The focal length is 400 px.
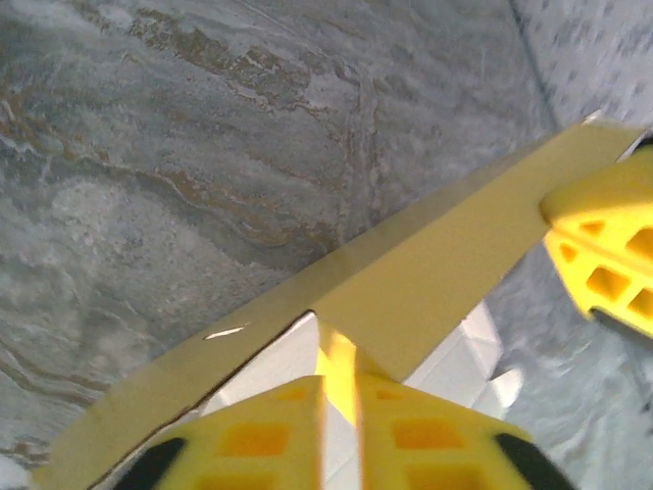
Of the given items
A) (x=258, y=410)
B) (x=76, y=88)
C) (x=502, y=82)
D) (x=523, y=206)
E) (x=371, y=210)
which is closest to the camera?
(x=258, y=410)

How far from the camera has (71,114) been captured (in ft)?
0.67

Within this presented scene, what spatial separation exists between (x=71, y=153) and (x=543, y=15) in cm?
66.3

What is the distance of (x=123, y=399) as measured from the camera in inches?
7.04

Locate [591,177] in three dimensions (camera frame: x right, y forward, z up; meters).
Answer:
(0.086, 0.132, 0.023)

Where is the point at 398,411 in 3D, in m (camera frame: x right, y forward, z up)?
(0.012, 0.071, -0.029)

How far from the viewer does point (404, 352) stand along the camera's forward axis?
8.4 cm

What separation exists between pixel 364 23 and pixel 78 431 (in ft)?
1.18

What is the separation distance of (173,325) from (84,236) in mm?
62

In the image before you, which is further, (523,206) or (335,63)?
(335,63)

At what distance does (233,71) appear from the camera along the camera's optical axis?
0.26 meters

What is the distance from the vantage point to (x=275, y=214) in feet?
0.84

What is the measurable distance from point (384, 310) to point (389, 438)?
3.4 centimetres

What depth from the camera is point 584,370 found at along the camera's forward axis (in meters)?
0.43

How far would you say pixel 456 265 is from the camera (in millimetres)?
107

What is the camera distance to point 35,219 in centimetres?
18.4
